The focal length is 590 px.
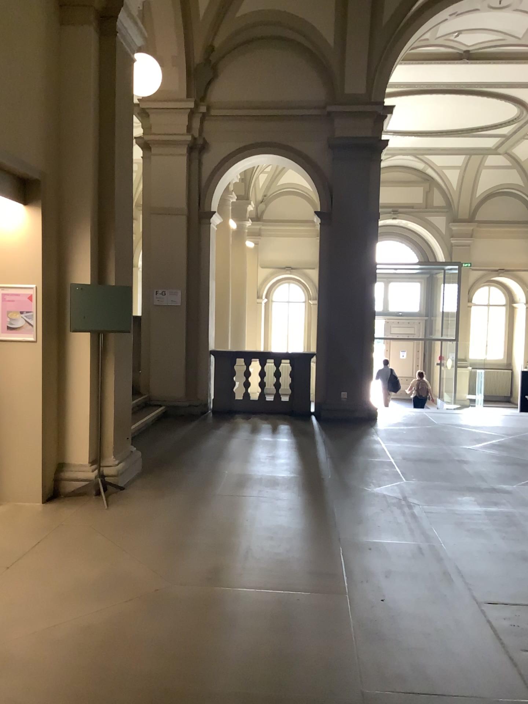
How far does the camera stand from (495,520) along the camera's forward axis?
179 inches

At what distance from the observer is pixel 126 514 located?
14.9 ft

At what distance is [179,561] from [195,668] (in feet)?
3.78

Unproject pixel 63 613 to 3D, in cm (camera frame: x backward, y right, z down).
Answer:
(-303, -103, 139)

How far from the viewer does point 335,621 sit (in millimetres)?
3012

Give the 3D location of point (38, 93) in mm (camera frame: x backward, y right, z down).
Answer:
(-4730, -1811, -2023)

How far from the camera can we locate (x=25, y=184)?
15.2ft

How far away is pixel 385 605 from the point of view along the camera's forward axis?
3.19 meters

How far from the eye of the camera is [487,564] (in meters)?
3.75

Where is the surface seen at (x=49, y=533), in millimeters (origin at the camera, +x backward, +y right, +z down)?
(-4121, -1500, 1330)

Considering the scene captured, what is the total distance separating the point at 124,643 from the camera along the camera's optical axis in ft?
9.07

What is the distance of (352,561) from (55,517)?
7.49ft

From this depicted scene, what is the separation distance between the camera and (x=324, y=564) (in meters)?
3.71

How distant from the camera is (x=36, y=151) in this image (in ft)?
15.5

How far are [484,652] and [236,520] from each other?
211cm
